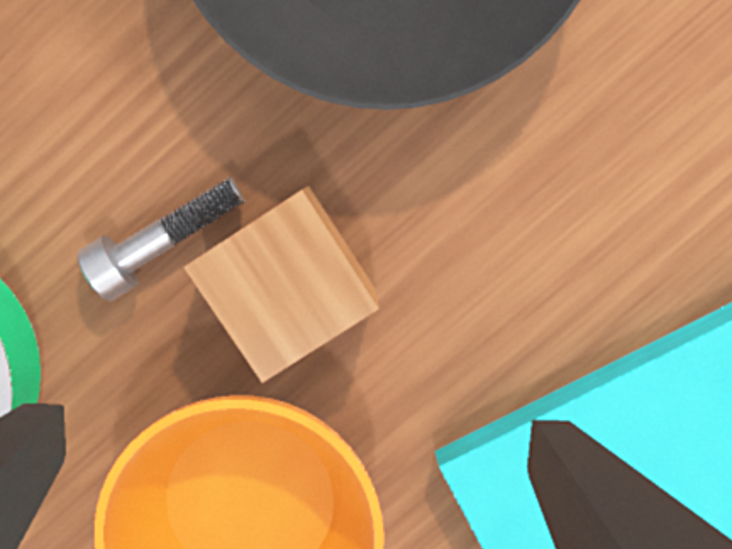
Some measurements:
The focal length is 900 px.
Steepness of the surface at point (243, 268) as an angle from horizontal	0 deg
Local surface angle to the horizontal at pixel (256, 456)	0 deg
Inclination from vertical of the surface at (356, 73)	41 deg
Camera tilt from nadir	7 deg
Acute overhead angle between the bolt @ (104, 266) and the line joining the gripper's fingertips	33 deg
